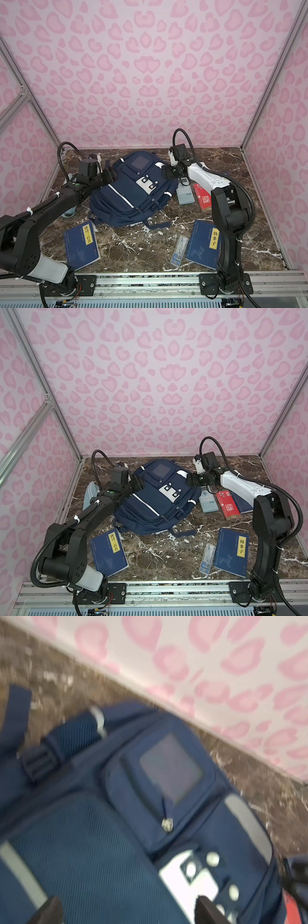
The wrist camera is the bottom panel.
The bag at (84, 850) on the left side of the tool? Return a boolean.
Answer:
true
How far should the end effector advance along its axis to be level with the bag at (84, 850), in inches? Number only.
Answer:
3.1
